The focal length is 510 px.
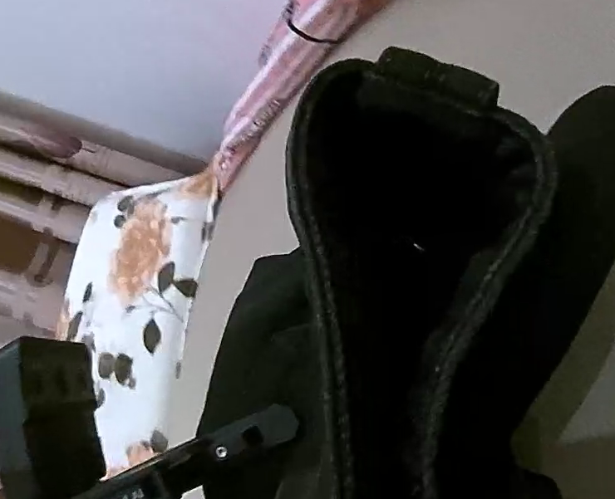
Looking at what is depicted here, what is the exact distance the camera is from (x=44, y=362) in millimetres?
231

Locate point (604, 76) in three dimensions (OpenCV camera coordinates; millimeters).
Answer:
(120, -77, 180)

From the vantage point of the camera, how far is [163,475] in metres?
0.185

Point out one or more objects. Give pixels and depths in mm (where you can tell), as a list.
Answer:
- pants (418, 277)
- floral pillow (144, 269): 839 mm

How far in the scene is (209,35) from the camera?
32.76 inches

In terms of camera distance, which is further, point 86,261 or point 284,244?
point 86,261

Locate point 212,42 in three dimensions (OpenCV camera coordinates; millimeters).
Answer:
(-181, -364, 848)

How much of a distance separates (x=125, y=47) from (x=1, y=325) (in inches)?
26.87

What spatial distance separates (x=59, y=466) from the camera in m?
0.210

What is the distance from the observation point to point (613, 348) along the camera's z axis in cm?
13.8

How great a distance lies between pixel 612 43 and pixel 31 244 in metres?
1.208

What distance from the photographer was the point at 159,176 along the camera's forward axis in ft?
4.119

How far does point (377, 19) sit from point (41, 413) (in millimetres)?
418

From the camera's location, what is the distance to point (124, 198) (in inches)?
38.49

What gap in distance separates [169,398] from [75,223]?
23.39 inches

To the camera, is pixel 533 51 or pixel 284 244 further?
pixel 284 244

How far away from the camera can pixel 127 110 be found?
111.3 centimetres

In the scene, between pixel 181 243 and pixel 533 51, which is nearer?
pixel 533 51
